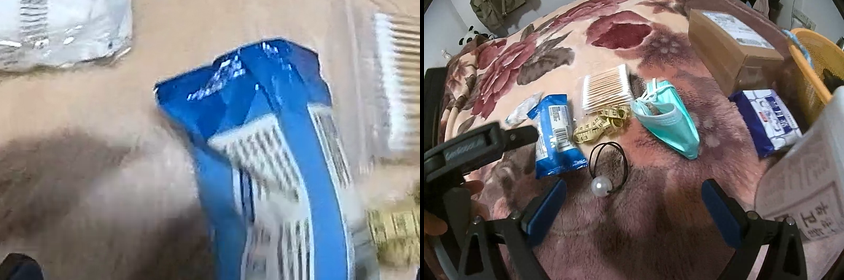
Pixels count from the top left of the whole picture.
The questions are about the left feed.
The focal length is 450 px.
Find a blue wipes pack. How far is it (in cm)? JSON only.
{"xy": [287, 200], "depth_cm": 13.6}
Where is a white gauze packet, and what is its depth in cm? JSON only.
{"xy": [28, 22], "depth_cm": 15.7}
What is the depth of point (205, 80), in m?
0.149
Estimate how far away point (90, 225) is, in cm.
15.0
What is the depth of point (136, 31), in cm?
18.4
